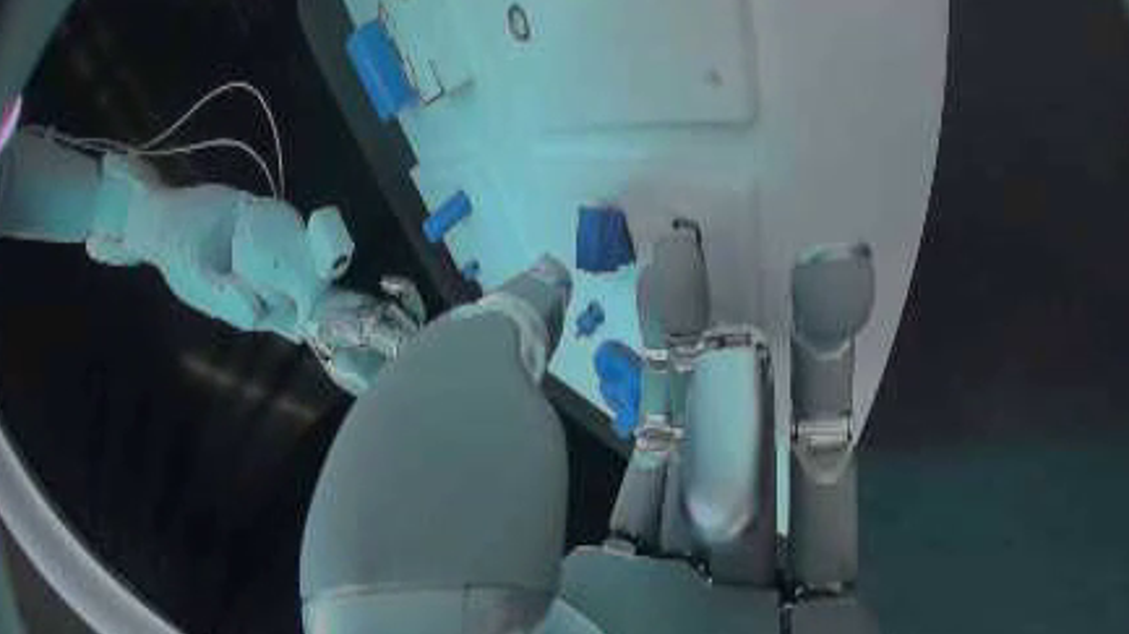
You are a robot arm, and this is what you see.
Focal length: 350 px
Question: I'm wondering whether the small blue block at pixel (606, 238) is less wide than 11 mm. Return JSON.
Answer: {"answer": false}

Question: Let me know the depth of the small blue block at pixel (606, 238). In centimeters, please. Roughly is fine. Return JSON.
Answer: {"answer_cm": 15}

